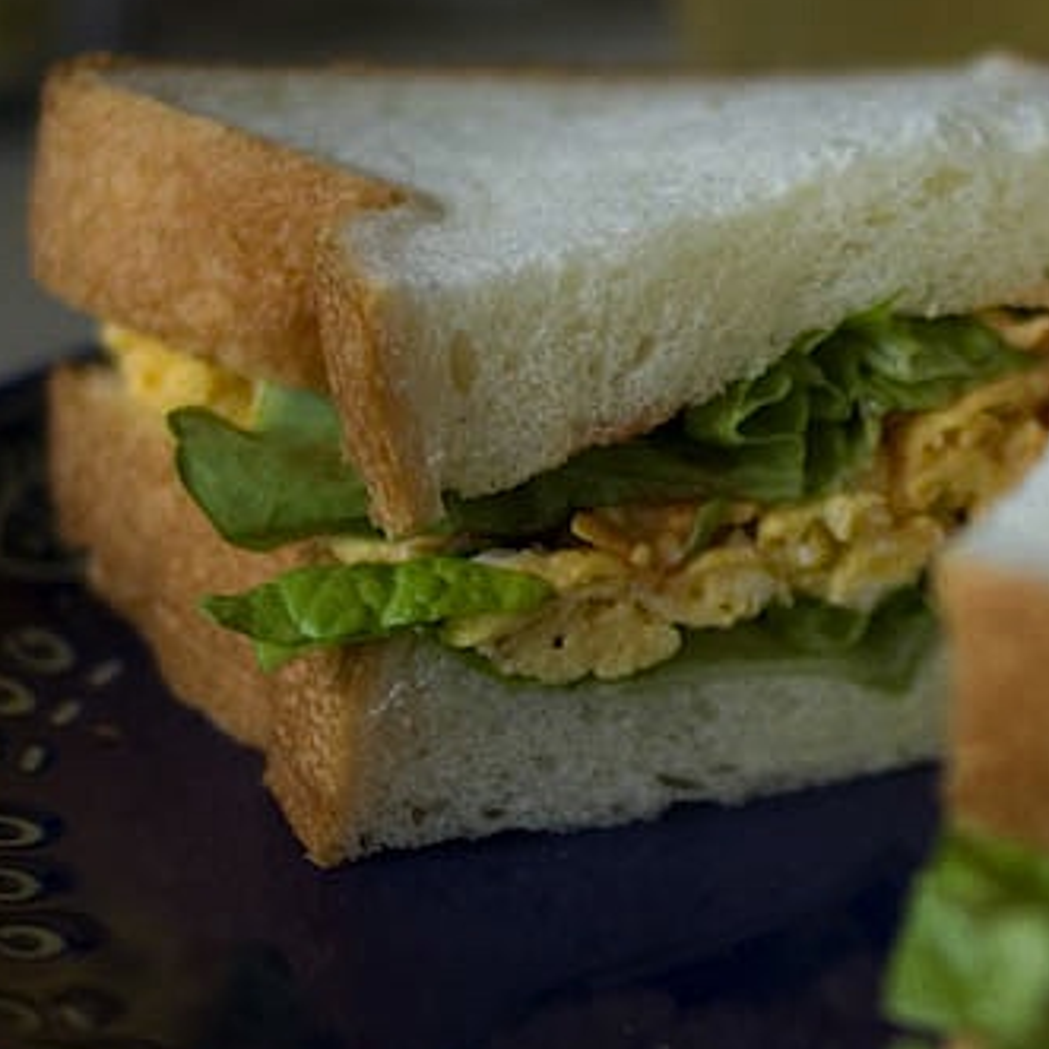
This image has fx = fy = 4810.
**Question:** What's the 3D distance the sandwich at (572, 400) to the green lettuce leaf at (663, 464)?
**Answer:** The distance is about 11 mm.

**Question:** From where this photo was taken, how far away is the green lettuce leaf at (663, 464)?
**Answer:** 409 mm, roughly.

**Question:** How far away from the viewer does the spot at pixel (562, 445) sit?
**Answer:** I'd estimate 403 mm.

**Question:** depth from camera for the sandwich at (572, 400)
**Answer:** 403 mm, roughly.

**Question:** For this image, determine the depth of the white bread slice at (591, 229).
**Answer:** Estimated at 409 mm.

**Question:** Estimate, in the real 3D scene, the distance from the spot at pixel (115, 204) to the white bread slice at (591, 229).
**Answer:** About 43 mm, straight-line.

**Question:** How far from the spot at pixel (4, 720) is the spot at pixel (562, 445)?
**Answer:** Estimated: 52 mm.

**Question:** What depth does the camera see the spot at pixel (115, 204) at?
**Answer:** Around 419 mm.

